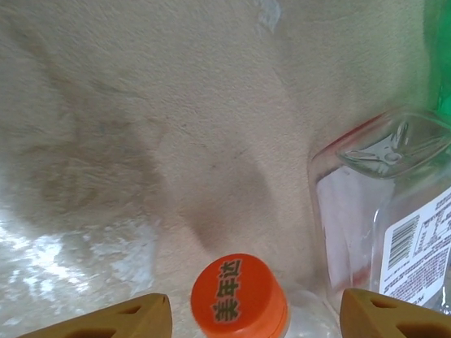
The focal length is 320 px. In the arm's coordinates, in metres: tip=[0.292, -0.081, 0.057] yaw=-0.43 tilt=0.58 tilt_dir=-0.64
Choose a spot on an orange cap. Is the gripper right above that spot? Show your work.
Orange cap: at (238, 300)
Where the gripper would land: (236, 282)
Gap right in the picture ≈ -0.001 m
Gap up in the picture ≈ -0.004 m
Picture right, in the arm's axes = (cos(yaw), sin(yaw)) = (cos(-0.43), sin(-0.43)) = (0.909, -0.417)
Picture up, in the arm's axes = (-sin(yaw), cos(yaw)) = (0.417, 0.909)
Move = gap right × picture right + gap up × picture up = -0.001 × (0.909, -0.417) + (-0.004) × (0.417, 0.909) = (-0.003, -0.003) m
Target = tip + move = (0.292, -0.081) + (-0.003, -0.003) = (0.289, -0.084) m
Length of the move = √((-0.003)² + (-0.003)²) = 0.004 m
Lined up (within 0.02 m)? 0.004 < 0.02, so yes
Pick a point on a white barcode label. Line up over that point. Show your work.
White barcode label: at (418, 241)
Where the gripper would land: (236, 282)
Gap right in the picture ≈ 0.085 m
Gap up in the picture ≈ -0.014 m, after correcting for the viewing angle (in raw pixels, the point is above the landing spot)
Picture right, in the arm's axes = (cos(yaw), sin(yaw)) = (cos(-0.43), sin(-0.43)) = (0.909, -0.417)
Picture up, in the arm's axes = (-sin(yaw), cos(yaw)) = (0.417, 0.909)
Move = gap right × picture right + gap up × picture up = 0.085 × (0.909, -0.417) + (-0.014) × (0.417, 0.909) = (0.071, -0.048) m
Target = tip + move = (0.292, -0.081) + (0.071, -0.048) = (0.363, -0.129) m
Length of the move = √(0.071² + (-0.048)²) = 0.086 m
Already lined up (within 0.02 m)? 0.086 ≥ 0.02, so no
